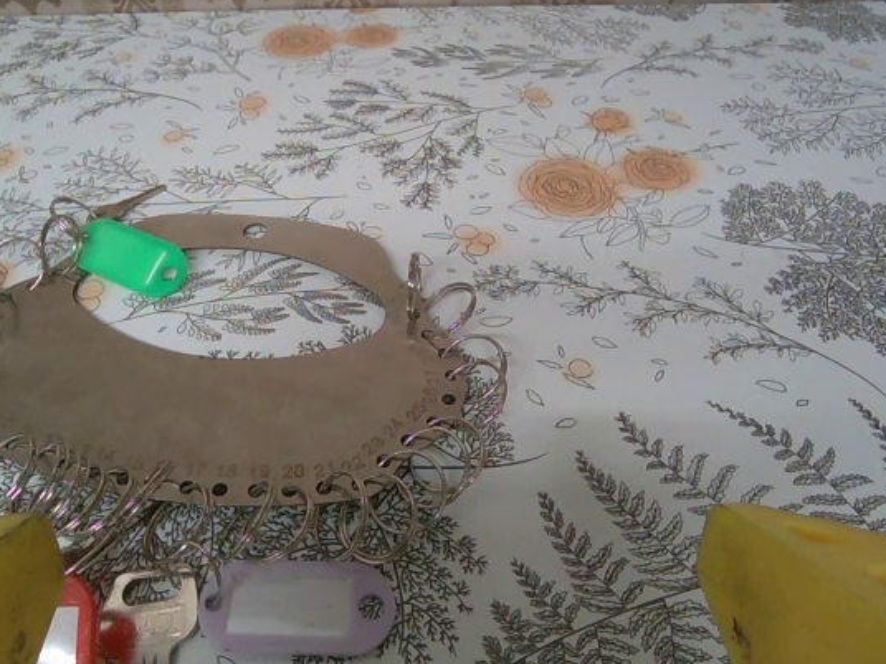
Operator: Which direction, right or left, should a viewer glance to move from the purple tag at (x=293, y=611) over to the red tag at (x=75, y=645) in this picture?
Robot: left
Operator: Which thirds line could the silver key at (x=152, y=625) reach without crossing the centre of the frame: left or right?
Robot: left
Operator: Would moving the gripper rightward in the image take it from the silver key at (x=152, y=625) toward the purple tag at (x=293, y=611)?
Robot: yes
Operator: Ranking the objects by how close they appear to the image's bottom edge, closest first, does the red tag at (x=75, y=645) rank above the green tag at (x=128, y=256)?
Robot: yes
Operator: If objects in the photo were listed from top to bottom, which of the silver key at (x=152, y=625) or the green tag at (x=128, y=256) would come later?
Robot: the silver key
Operator: Relative to the green tag at (x=128, y=256), is the camera's pointing error a rightward one?
Robot: yes
